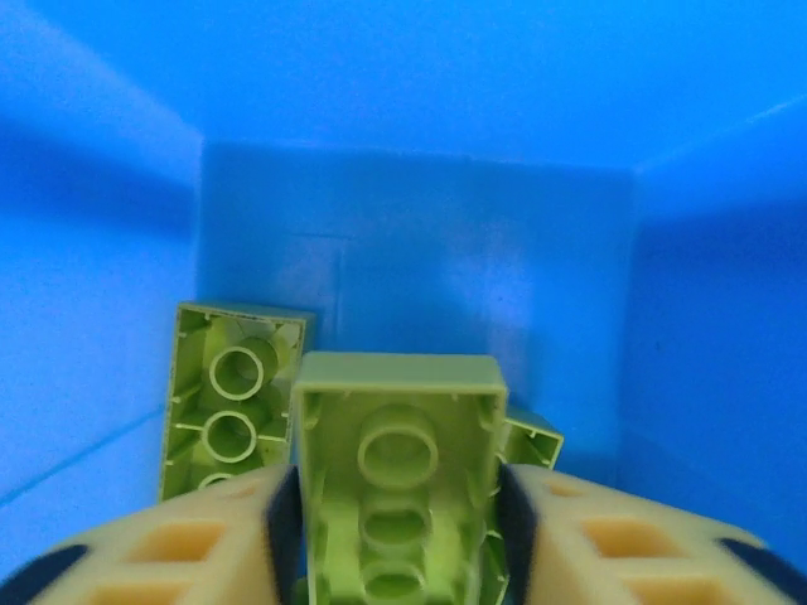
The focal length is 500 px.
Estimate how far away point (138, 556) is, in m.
0.063
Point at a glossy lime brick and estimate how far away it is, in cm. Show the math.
Location: (399, 429)
Edge pixels: (301, 478), (494, 478)
Apparent span = 494 - 301 = 193 px
Physical span ≈ 3.2 cm
Distance from the camera = focal length · physical span / apparent span = 500 · 3.2 / 193 = 8.3 cm
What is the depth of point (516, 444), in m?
0.128
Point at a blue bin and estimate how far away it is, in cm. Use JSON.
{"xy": [559, 188], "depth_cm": 14.0}
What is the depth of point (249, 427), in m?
0.125
